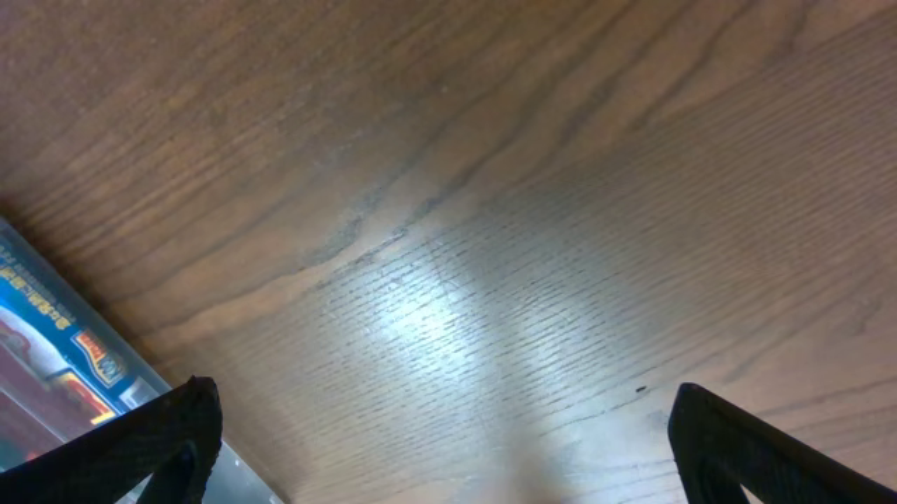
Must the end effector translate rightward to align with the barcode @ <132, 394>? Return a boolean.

False

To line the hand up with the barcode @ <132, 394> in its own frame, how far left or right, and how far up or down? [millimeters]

Left 177 mm and down 108 mm

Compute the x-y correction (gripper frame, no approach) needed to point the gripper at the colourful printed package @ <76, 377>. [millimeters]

Left 199 mm and down 92 mm

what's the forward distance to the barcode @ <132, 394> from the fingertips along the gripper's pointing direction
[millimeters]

124 mm

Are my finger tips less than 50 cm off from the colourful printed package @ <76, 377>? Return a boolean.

True

